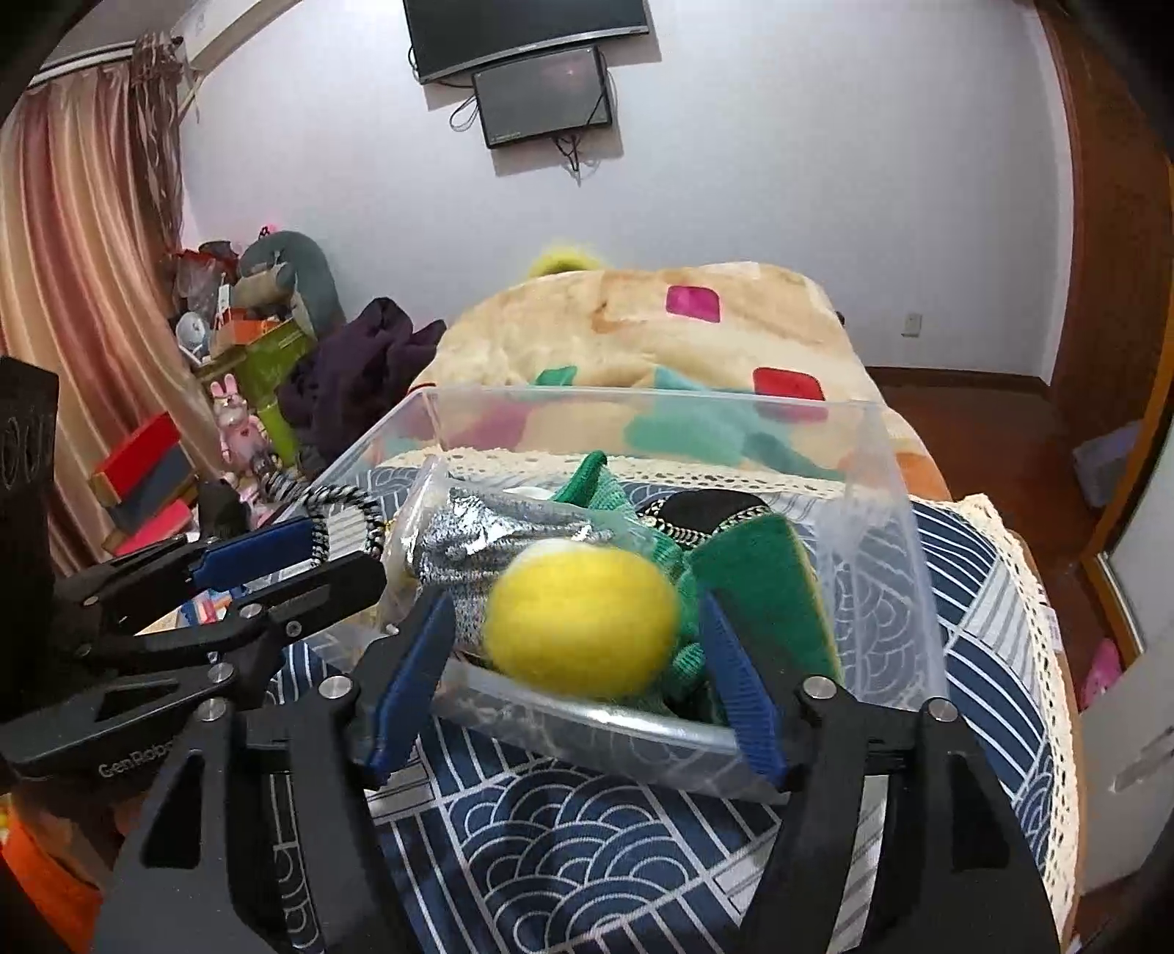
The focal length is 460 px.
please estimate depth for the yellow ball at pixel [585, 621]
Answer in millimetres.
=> ~99 millimetres
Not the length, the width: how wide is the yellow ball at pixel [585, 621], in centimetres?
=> ~4.8 centimetres
